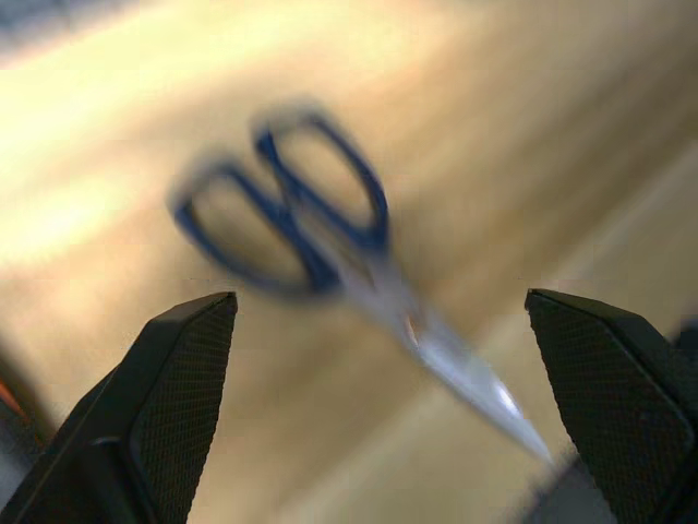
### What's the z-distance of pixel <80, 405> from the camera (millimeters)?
64 mm

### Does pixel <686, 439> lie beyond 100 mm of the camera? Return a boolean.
False

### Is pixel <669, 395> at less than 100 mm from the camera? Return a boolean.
True

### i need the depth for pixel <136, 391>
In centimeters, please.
6.2 cm

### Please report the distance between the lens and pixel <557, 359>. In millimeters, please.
91 mm

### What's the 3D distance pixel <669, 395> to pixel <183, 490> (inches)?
3.0 in

